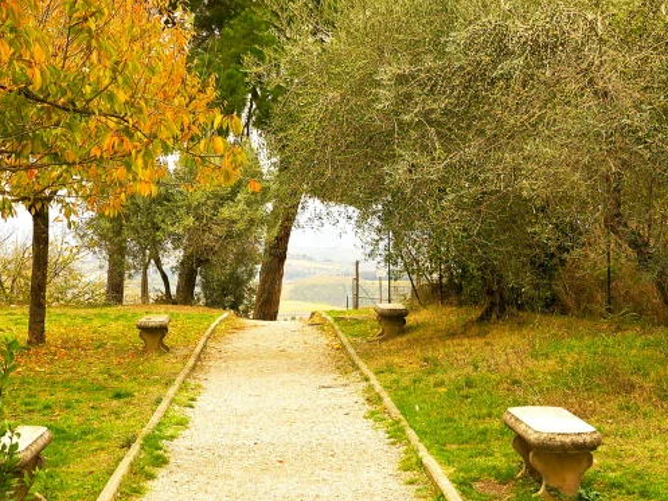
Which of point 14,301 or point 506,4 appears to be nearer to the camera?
point 506,4

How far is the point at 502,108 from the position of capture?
10943mm

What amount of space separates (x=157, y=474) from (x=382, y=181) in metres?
7.01

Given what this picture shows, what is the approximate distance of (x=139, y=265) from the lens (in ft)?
90.5

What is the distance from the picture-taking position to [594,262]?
15.1 meters

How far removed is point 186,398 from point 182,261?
1603 cm

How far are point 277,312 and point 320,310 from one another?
1.69m

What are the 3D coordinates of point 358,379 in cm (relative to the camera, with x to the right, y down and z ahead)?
(34, 183, 1353)

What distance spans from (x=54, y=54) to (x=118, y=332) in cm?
1072

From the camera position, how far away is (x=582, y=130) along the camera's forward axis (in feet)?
31.8

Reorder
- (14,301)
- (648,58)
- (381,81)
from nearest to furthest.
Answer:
(648,58) → (381,81) → (14,301)

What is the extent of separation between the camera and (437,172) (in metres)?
11.8

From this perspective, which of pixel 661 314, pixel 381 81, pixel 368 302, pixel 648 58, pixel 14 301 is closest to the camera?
pixel 648 58

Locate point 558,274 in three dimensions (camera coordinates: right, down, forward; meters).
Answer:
(4.14, 0.44, 17.89)

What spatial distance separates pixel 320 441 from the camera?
9.62 m

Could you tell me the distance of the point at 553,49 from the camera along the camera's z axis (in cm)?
1047

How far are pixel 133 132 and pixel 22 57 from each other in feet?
3.08

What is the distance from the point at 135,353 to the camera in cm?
1558

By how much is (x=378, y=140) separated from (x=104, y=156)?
6712 millimetres

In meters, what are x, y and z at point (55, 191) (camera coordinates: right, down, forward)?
(-3.40, -0.72, 11.36)

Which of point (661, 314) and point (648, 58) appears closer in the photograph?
point (648, 58)

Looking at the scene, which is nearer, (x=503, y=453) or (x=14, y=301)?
(x=503, y=453)

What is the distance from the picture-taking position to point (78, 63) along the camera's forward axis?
9.51 metres
